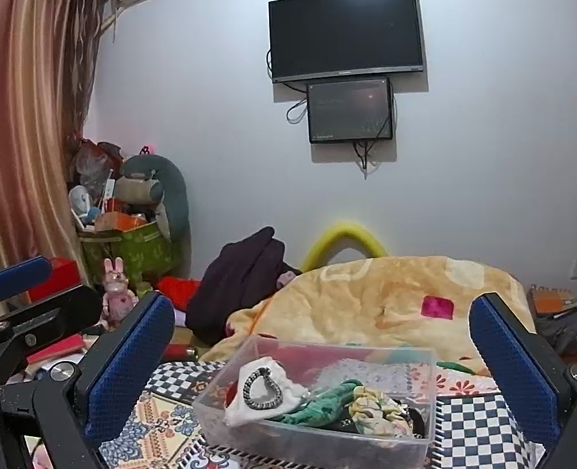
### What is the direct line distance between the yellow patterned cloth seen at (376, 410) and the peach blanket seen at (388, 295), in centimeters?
61

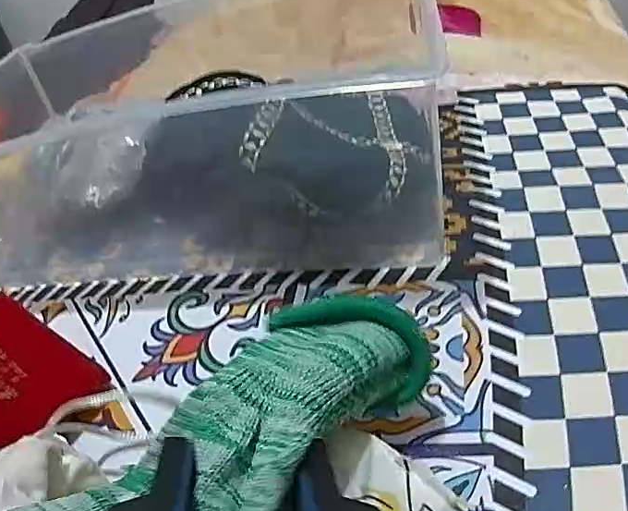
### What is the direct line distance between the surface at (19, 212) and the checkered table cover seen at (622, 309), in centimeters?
22

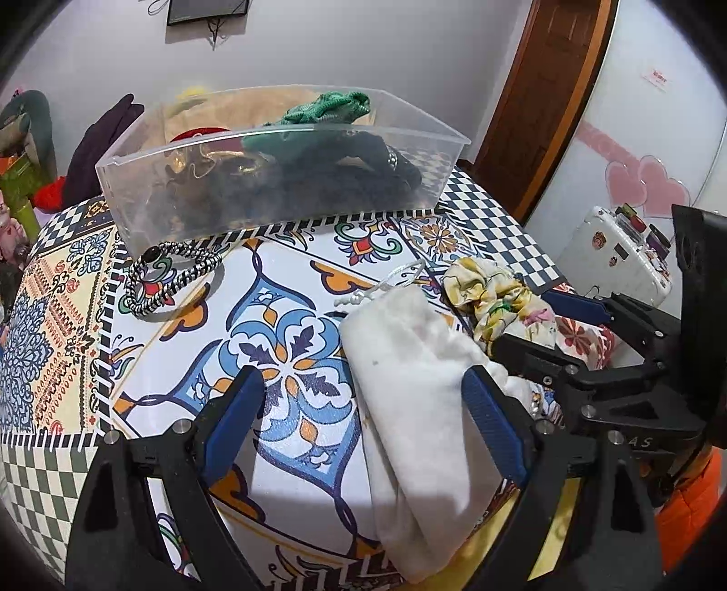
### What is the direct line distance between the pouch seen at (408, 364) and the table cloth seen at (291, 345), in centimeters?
6

